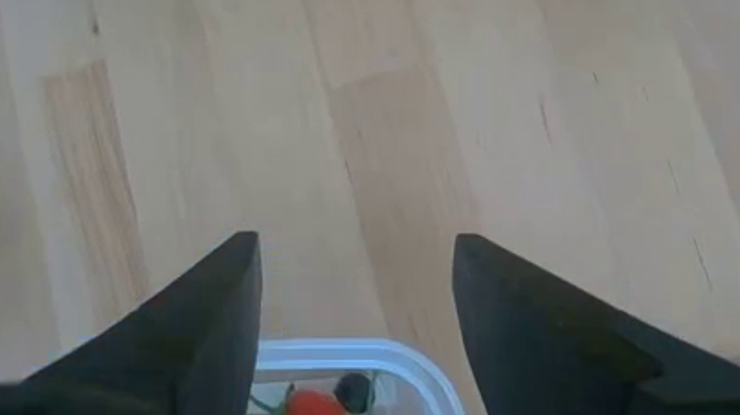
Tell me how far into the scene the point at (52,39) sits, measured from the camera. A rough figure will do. 26 centimetres
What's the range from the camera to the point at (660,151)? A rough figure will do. 24 centimetres
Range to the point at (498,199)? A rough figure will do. 24 centimetres
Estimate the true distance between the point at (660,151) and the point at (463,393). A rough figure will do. 12 centimetres
